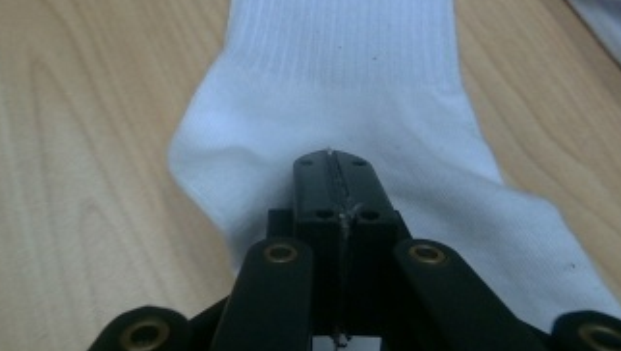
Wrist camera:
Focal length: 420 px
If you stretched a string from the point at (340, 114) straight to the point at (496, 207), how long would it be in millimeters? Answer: Just about 49 millimeters.
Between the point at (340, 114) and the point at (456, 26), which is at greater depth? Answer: I'd go with the point at (456, 26).
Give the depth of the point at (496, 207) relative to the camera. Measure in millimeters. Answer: The depth is 115 millimeters.
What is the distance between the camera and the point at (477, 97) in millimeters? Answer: Roughly 131 millimeters.
